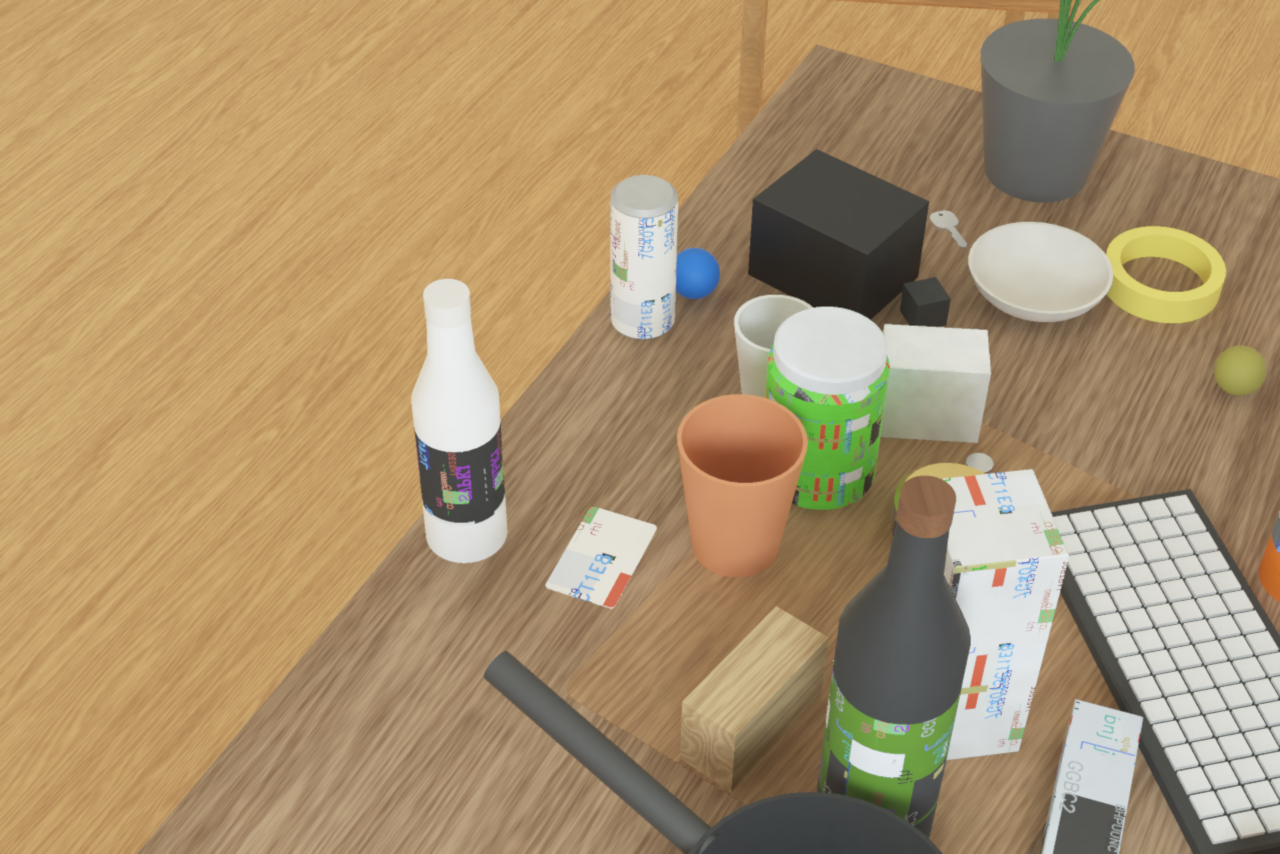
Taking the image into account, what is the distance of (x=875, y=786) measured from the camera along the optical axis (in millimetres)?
1101

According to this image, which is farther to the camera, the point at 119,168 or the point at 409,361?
the point at 119,168

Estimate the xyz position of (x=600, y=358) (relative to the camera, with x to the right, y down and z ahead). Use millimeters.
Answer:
(-32, -56, 1499)

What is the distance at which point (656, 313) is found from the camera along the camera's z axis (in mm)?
1493

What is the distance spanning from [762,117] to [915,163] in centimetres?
15.5

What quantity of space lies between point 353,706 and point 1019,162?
2.534 feet

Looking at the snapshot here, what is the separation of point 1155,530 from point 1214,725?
0.581 ft

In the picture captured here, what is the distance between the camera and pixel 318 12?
10.028 ft

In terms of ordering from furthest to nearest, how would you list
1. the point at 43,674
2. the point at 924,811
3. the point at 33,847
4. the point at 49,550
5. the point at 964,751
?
the point at 49,550
the point at 43,674
the point at 33,847
the point at 964,751
the point at 924,811

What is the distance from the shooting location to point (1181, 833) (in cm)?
118.1

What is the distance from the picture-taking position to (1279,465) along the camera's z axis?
4.652 ft

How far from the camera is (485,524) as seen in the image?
1.319m

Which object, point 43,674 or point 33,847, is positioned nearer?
point 33,847

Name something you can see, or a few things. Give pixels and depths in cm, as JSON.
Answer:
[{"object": "keyboard", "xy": [1183, 661], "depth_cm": 125.8}, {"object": "cup", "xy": [739, 453], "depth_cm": 133.8}]

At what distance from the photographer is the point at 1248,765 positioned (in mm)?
1198

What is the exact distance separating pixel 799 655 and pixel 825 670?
0.076 m

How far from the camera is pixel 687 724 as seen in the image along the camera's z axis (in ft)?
3.895

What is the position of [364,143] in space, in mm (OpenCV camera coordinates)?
(-418, -430, 2796)
